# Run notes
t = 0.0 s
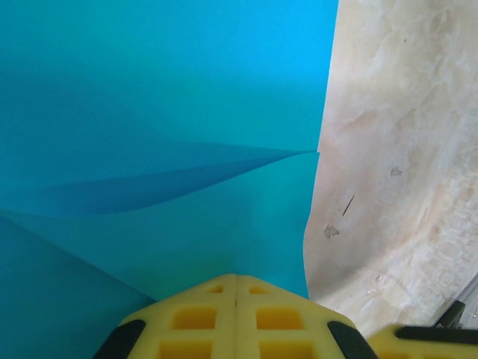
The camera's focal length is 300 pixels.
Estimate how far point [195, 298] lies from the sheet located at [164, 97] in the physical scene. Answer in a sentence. The vector from the sheet located at [164, 97] to point [195, 298] has a length of 49 millimeters.
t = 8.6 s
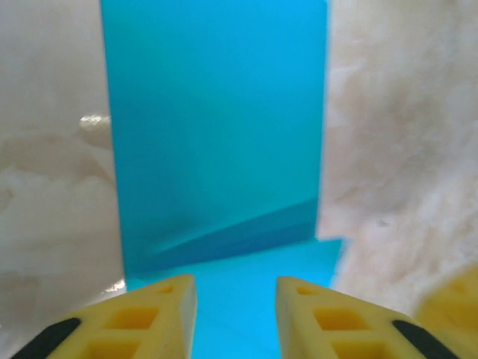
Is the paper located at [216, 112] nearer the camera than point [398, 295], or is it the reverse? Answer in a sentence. Out of the paper located at [216, 112] and point [398, 295], closest to the camera is the paper located at [216, 112].
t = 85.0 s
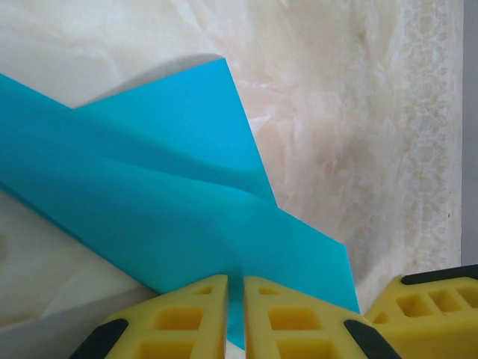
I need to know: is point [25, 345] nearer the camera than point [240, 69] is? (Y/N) Y
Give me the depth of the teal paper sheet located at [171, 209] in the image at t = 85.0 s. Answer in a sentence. The camera is separated from the teal paper sheet located at [171, 209] in the image at t = 85.0 s by 82 millimeters.
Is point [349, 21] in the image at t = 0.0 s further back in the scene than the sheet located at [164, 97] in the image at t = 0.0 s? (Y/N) Y
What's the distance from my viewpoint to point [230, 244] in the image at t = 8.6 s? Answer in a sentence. The range from the camera to point [230, 244] in the image at t = 8.6 s is 122 millimeters.
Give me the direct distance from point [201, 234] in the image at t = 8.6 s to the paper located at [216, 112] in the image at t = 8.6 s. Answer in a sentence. Taking depth into account, point [201, 234] in the image at t = 8.6 s and the paper located at [216, 112] in the image at t = 8.6 s are 46 millimeters apart.
